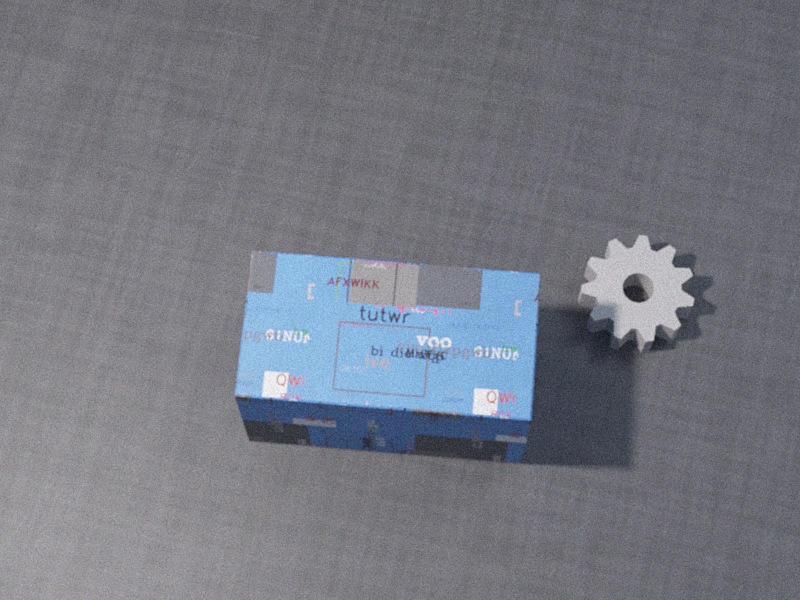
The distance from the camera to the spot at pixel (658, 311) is 894 millimetres.
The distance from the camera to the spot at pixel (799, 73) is 953 millimetres.
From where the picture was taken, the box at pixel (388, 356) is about 824 millimetres away.
